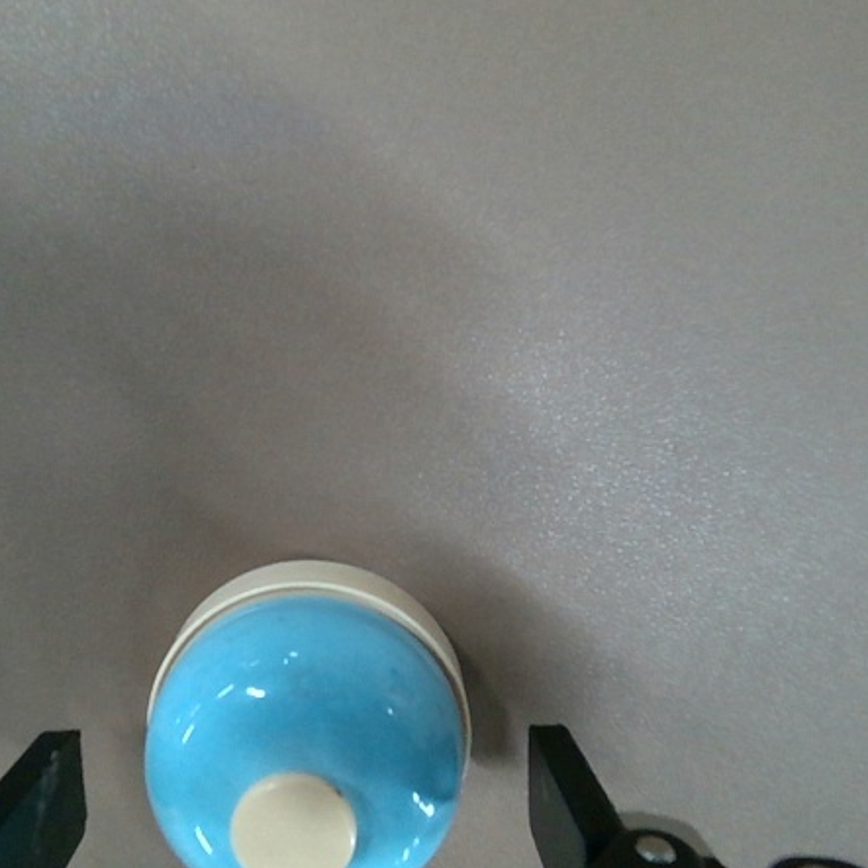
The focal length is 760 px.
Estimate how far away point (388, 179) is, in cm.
14.2
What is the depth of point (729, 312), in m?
0.145
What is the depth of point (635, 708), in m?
0.158
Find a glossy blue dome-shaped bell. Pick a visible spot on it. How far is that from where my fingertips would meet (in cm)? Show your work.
Where the fingertips would meet: at (305, 741), depth: about 16.4 cm
Glossy blue dome-shaped bell: at (308, 731), depth: about 12.1 cm
Forward = object depth - fingertip depth = 12.1 - 16.4 = -4.3 cm
Right of the fingertips: about 0.3 cm
Down from the fingertips: about -1.7 cm
Distance = sqrt(forward^2 + right^2 + down^2) = sqrt((-4.3)^2 + 0.3^2 + (-1.7)^2) = 4.6 cm
